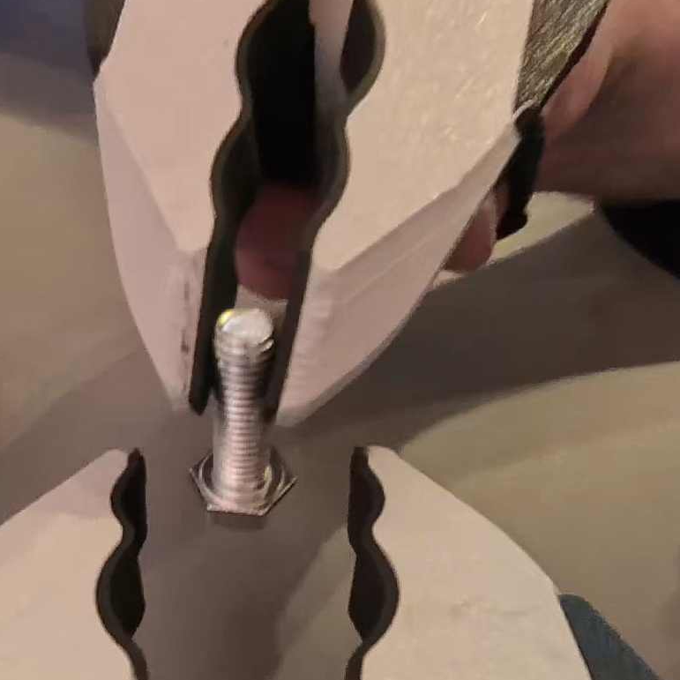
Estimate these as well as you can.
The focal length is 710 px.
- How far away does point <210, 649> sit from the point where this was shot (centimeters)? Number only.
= 18.0
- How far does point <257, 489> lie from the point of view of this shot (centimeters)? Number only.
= 11.8
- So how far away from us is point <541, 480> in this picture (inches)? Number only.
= 9.7
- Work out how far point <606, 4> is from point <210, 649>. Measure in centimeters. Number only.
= 16.0
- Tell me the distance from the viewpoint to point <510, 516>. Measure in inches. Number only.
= 9.2
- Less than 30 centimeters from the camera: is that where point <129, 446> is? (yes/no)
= yes
